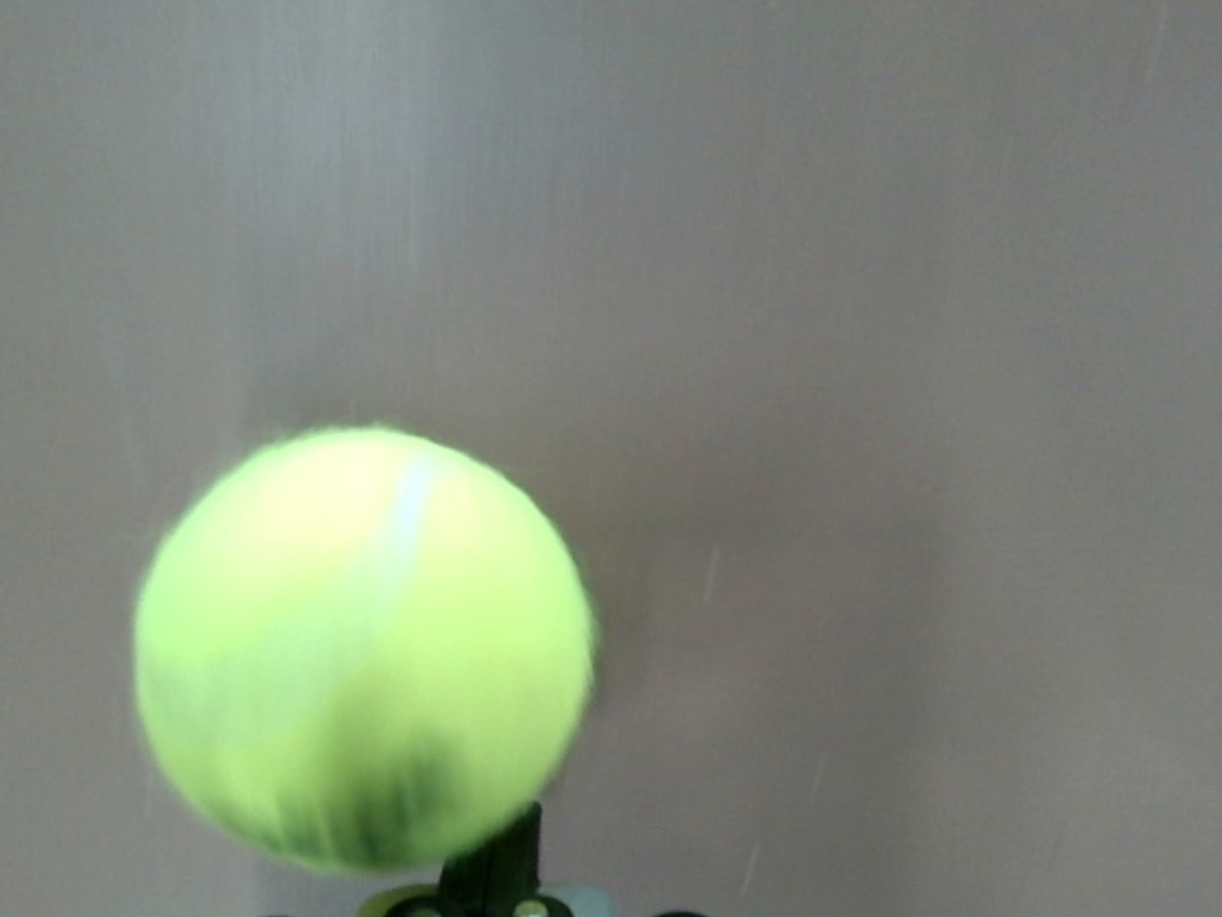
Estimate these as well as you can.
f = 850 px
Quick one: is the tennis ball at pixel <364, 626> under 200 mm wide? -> Yes.
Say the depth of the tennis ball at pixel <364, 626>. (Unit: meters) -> Maybe 0.135 m.
